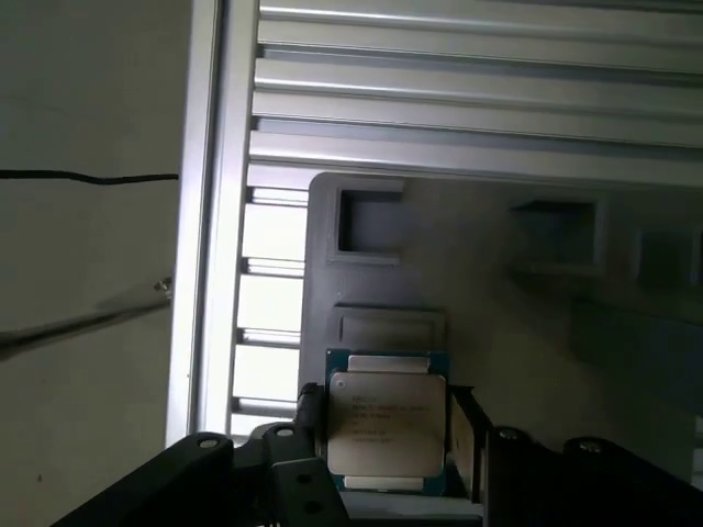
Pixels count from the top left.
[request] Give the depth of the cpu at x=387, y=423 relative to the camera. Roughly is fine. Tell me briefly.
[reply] 0.16 meters from the camera.
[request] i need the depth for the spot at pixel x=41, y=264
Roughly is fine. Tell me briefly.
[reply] It's roughly 1.09 meters from the lens.
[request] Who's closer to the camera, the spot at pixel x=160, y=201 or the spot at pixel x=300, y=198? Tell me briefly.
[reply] The spot at pixel x=300, y=198 is in front.
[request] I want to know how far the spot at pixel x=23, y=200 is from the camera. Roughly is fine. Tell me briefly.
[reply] Close to 1.08 meters.
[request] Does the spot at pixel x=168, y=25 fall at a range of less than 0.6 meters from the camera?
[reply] No
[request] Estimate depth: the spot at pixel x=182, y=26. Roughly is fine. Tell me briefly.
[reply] 1.06 meters.
